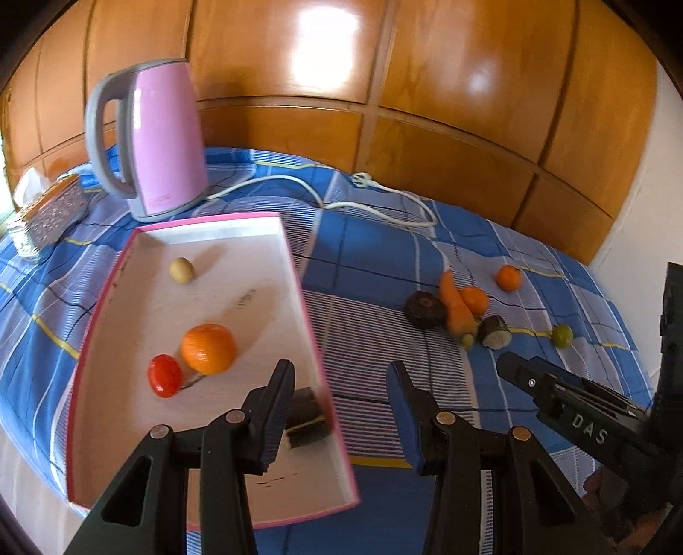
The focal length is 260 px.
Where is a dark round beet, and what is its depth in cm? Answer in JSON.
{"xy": [423, 309], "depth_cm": 24.1}
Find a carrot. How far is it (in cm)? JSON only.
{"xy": [461, 324], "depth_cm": 23.1}
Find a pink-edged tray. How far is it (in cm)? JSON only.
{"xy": [245, 287], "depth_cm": 24.2}
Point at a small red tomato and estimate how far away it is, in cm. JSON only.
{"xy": [164, 374], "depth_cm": 14.4}
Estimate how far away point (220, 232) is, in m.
0.286
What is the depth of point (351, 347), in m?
0.218
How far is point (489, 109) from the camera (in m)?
0.345
